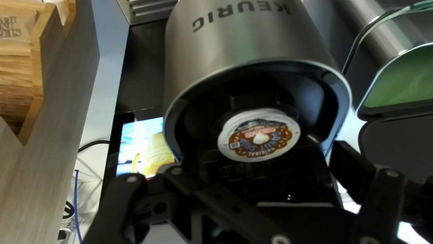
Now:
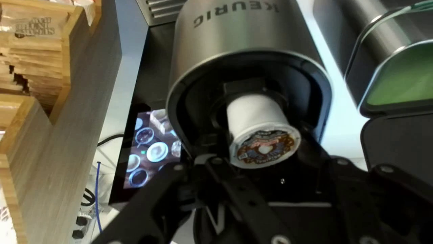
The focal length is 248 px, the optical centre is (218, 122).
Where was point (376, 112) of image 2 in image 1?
[373, 114]
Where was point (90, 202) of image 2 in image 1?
[69, 213]
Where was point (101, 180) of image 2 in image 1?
[80, 189]
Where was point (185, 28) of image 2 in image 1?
[182, 33]
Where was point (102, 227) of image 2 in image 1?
[82, 240]
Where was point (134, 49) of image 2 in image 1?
[114, 50]
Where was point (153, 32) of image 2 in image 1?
[135, 32]
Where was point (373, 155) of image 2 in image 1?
[371, 159]
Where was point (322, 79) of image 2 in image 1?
[342, 89]
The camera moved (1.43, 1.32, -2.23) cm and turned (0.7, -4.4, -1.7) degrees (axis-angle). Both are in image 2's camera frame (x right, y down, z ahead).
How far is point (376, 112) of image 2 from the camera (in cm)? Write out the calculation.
Match in image 1: (373, 114)
Lens distortion: small
Without the rotation = (373, 114) rotated by (-0.7, 4.4, 1.7) degrees = (401, 122)
Parallax in x = 401 − 376 = 25 px
Pixels from centre = 401 − 218 = 183 px
Depth = (focal length × move right − pixels from centre × move ahead) / parallax = (248 × 1.43 − 183 × (-2.23)) / 25 = (354.64 − (-408.09)) / 25 = 762.73 / 25 = 30.5 cm
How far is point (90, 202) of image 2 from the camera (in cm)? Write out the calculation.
Match in image 1: (69, 213)
Lens distortion: small
Without the rotation = (69, 213) rotated by (-0.7, 4.4, 1.7) degrees = (91, 209)
Parallax in y = 209 − 202 = 7 px, too small to triangulate
Depth ≈ 79.8 cm
